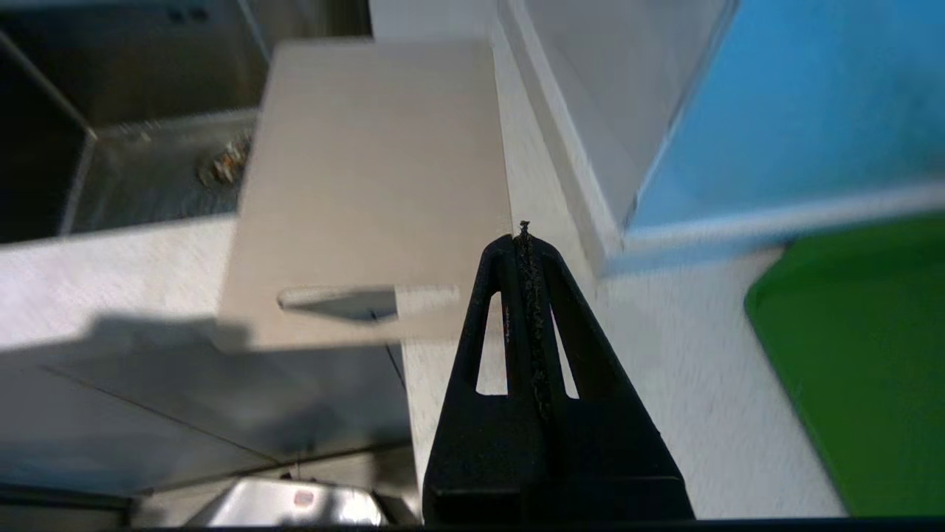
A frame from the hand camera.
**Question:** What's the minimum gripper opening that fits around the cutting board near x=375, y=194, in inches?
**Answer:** That'd be about 10.1 inches.

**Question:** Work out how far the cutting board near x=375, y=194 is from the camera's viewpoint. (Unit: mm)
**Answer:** About 458 millimetres.

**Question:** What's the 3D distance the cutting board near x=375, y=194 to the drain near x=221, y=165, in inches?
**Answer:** I get 16.3 inches.

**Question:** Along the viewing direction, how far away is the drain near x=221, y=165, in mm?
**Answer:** I'd estimate 732 millimetres.

